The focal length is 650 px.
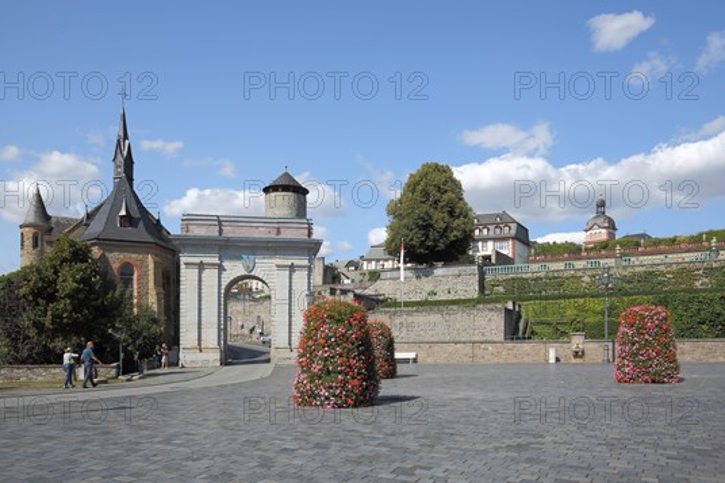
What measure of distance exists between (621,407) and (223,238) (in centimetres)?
2935

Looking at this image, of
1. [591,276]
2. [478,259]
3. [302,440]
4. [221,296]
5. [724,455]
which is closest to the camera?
[724,455]

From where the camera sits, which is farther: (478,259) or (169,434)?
(478,259)

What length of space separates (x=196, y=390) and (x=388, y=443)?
12.5 metres

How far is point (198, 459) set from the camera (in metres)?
8.97

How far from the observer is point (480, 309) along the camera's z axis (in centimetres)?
4420

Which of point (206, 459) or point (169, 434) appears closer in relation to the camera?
point (206, 459)

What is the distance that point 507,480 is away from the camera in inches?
294

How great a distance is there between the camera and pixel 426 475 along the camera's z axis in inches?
307

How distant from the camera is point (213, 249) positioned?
39.5 m

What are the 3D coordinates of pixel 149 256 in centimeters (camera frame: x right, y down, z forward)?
(-1695, 118, 5230)

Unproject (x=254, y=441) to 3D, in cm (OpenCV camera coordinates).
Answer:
(-167, 312, 1024)

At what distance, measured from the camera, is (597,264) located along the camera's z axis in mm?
54853

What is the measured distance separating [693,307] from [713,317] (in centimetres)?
126

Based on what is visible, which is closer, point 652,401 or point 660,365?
point 652,401

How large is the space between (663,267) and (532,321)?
41.4 ft

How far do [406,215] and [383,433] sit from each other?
5070 cm

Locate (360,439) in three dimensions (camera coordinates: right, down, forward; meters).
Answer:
(-0.03, 3.12, 10.34)

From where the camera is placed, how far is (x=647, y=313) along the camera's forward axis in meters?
19.6

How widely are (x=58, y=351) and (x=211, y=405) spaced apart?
799 inches

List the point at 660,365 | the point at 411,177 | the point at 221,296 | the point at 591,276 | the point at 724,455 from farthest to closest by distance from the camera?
the point at 411,177
the point at 591,276
the point at 221,296
the point at 660,365
the point at 724,455

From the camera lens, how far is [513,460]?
8.51m

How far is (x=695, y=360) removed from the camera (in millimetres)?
31063
